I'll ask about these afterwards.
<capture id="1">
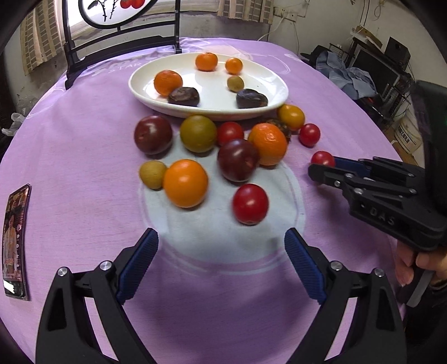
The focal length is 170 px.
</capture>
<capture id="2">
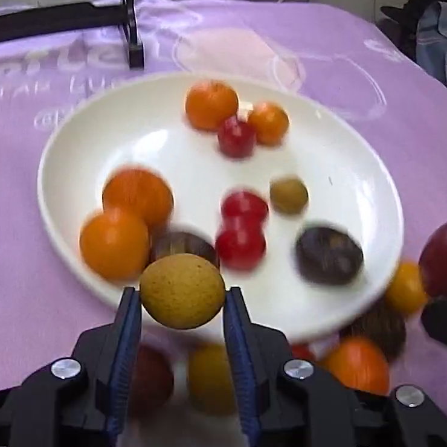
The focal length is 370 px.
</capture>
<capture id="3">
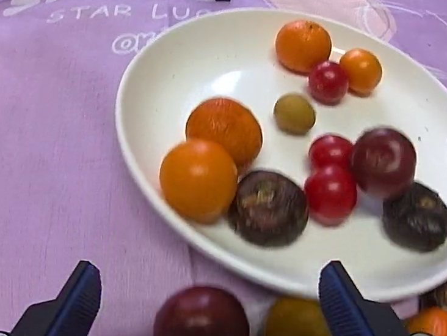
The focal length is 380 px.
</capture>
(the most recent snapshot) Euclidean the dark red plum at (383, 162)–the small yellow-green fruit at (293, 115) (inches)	3.0
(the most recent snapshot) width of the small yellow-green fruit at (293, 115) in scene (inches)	1.2
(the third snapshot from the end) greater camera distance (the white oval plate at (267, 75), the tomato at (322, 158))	white oval plate
